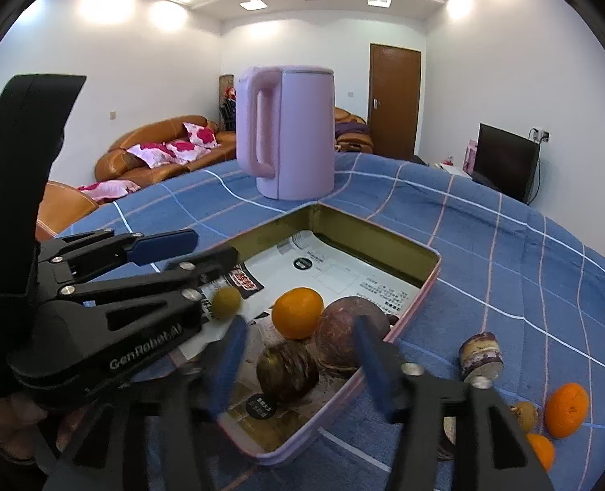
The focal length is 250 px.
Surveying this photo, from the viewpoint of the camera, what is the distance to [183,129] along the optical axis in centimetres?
265.6

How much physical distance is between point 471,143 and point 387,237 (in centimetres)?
230.2

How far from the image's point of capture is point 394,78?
3216 millimetres

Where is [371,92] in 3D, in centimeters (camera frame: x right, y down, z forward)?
(114.7, -257.2, 343.0)

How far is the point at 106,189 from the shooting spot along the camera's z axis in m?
1.067

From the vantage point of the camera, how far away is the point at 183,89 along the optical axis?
9.104 ft

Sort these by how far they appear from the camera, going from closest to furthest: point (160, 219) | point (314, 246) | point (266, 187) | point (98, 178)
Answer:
point (314, 246), point (160, 219), point (266, 187), point (98, 178)

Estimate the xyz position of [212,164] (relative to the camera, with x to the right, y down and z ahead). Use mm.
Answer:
(-905, -835, 2304)

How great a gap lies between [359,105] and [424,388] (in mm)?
4357

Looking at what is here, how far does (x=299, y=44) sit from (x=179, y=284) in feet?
14.970

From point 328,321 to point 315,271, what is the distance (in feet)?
0.331

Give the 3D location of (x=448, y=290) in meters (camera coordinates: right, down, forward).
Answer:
(0.146, 0.043, 0.214)

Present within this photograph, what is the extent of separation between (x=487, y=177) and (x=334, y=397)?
2047mm

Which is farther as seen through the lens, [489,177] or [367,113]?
[367,113]

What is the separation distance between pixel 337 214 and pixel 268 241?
0.076 meters

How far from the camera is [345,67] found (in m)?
3.260

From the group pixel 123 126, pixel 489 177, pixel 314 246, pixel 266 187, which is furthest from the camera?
pixel 123 126

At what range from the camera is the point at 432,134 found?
306.3cm

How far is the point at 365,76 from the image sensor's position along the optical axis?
10.823 feet

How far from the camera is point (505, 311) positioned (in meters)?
0.182

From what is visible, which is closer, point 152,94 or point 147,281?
point 147,281

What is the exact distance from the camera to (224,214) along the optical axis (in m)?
0.342

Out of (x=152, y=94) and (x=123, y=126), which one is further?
(x=152, y=94)
